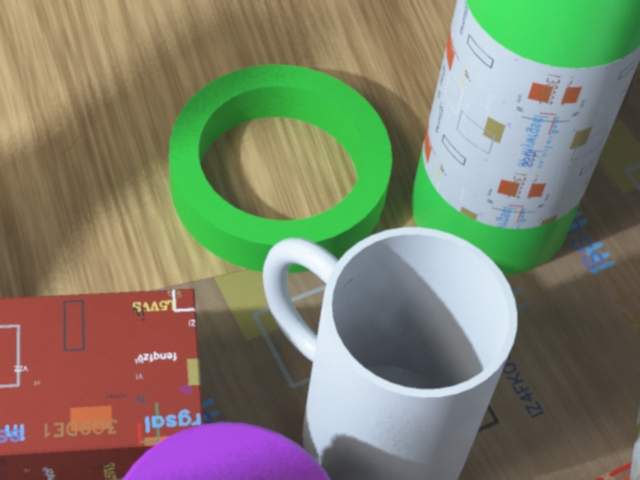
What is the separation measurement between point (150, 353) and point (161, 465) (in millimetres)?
64

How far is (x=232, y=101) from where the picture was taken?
673mm

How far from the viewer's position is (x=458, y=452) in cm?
55.8

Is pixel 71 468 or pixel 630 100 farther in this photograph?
pixel 630 100

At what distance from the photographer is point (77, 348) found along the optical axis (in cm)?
54.1

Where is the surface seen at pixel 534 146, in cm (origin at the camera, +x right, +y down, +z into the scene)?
(8.6, -3.8, 57.3)

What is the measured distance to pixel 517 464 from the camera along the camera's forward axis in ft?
2.00

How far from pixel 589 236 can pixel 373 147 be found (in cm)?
11.1

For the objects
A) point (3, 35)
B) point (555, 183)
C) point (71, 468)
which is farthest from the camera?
point (3, 35)

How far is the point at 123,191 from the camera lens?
0.67 meters

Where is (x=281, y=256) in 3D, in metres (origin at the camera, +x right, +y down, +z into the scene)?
(-0.015, 0.006, 0.556)

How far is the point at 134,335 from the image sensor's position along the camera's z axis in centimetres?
54.5

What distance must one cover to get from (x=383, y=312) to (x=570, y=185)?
0.10m

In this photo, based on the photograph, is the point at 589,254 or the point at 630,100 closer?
the point at 589,254

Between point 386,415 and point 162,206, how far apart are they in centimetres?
19.5

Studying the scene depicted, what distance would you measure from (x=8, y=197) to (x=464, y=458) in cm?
24.3

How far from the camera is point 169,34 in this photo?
71.9cm

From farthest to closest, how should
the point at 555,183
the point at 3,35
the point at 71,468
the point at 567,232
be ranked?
the point at 3,35, the point at 567,232, the point at 555,183, the point at 71,468

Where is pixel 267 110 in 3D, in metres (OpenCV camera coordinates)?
(-0.025, -0.063, 0.691)

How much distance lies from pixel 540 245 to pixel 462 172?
62 millimetres

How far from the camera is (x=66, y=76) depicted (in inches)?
27.55

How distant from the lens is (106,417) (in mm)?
526
